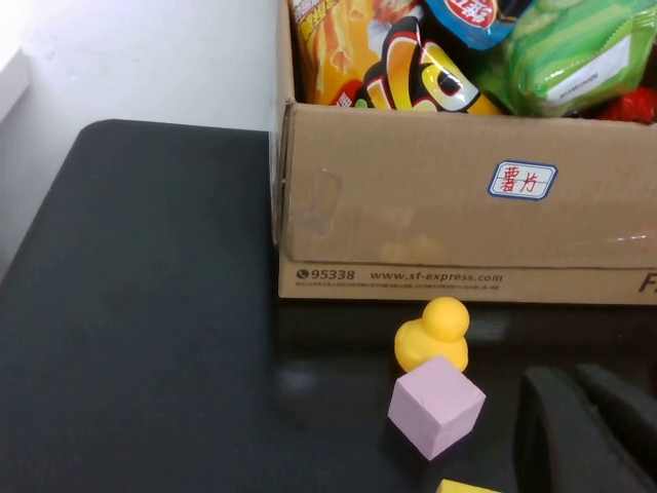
Input: Along the viewing direction, how far away is pixel [519, 426], in cm?
Output: about 11.4 cm
Input: Which is the more distant of pixel [261, 440] and pixel [550, 439]?
Output: pixel [261, 440]
Input: Depth estimate for pixel [88, 352], please. [cm]
Output: about 39.0 cm
